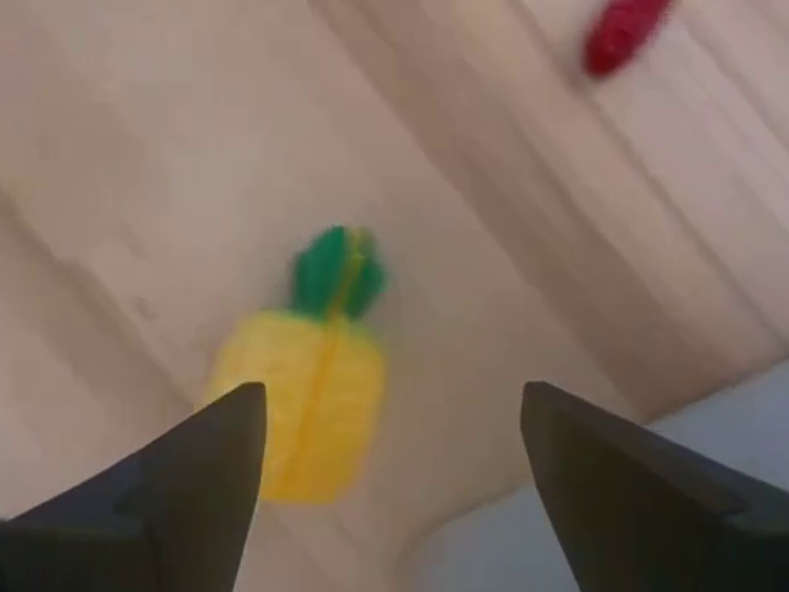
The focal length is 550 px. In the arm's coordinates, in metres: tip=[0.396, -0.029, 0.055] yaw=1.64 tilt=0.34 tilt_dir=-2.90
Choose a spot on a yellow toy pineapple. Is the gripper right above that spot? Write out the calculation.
Yellow toy pineapple: at (305, 396)
Going straight down, the gripper lands at: (396, 357)
Gap right in the image: about -0.023 m
Gap up in the image: about -0.005 m
Image right, in the arm's axes = (cos(yaw), sin(yaw)) = (cos(1.64), sin(1.64)) = (-0.069, 0.998)
Image up, in the arm's axes = (-sin(yaw), cos(yaw)) = (-0.998, -0.069)
Move = gap right * image right + gap up * image up = -0.023 * (-0.069, 0.998) + (-0.005) * (-0.998, -0.069) = (0.007, -0.023) m
Target = tip + move = (0.396, -0.029) + (0.007, -0.023) = (0.403, -0.052) m
Distance to move = sqrt(0.007^2 + (-0.023)^2) = 0.024 m
Lined up (within 0.02 m)? 0.024 >= 0.02, so no
